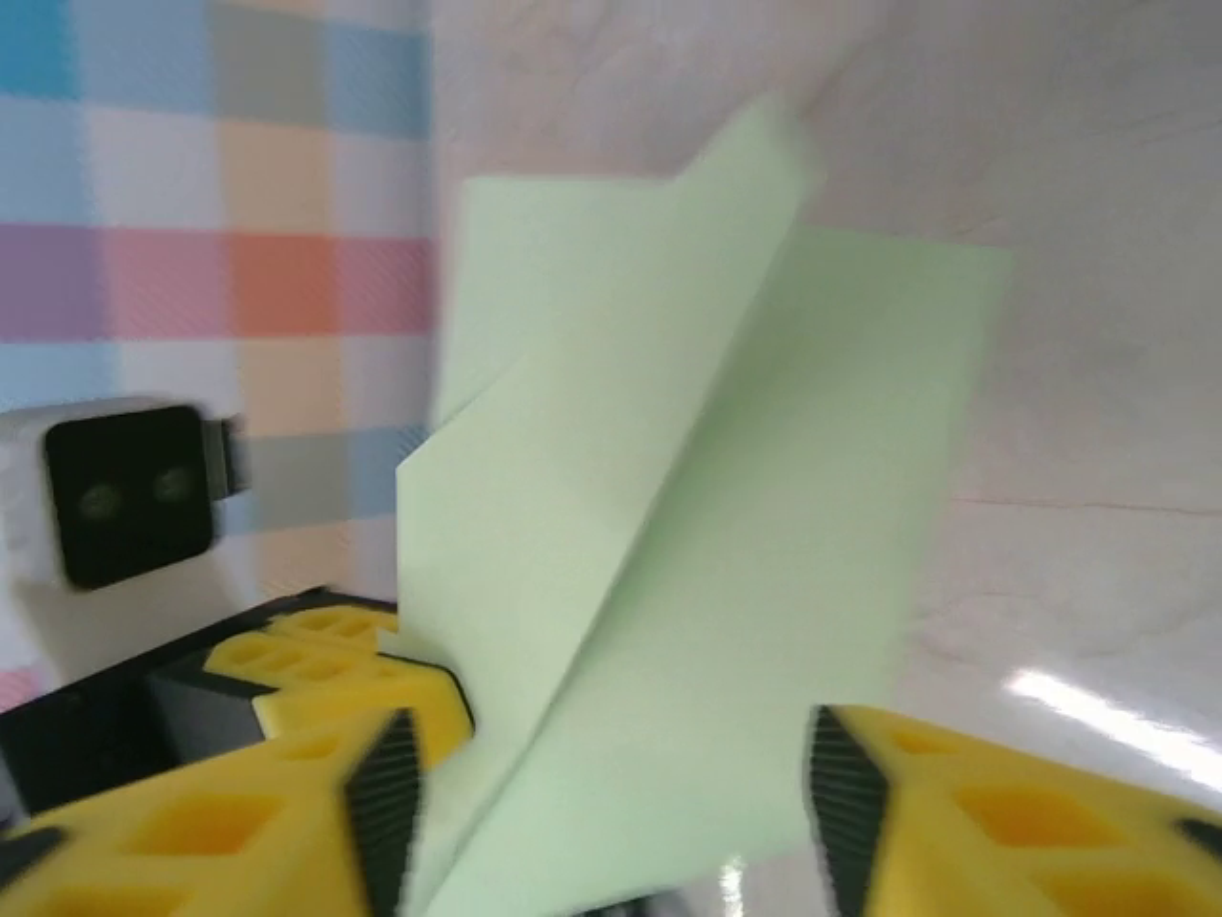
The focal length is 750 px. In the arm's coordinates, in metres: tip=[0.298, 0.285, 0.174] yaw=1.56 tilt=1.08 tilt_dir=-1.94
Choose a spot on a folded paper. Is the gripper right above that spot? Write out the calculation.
Folded paper: pixel (669, 537)
Spot straight below the gripper: right of the image
Offset right in the image ~ -0.035 m
Offset up in the image ~ 0.015 m
Image right, in the arm's axes = (cos(yaw), sin(yaw)) = (cos(1.56), sin(1.56)) = (0.011, 1.000)
Image up, in the arm's axes = (-sin(yaw), cos(yaw)) = (-1.000, 0.011)
Move = offset right * image right + offset up * image up = -0.035 * (0.011, 1.000) + 0.015 * (-1.000, 0.011) = (-0.015, -0.035) m
New position = tip + move = (0.298, 0.285) + (-0.015, -0.035) = (0.283, 0.250) m
Distance to move = sqrt((-0.015)**2 + (-0.035)**2) = 0.038 m
Lined up (within 0.02 m)? 0.038 >= 0.02, so no
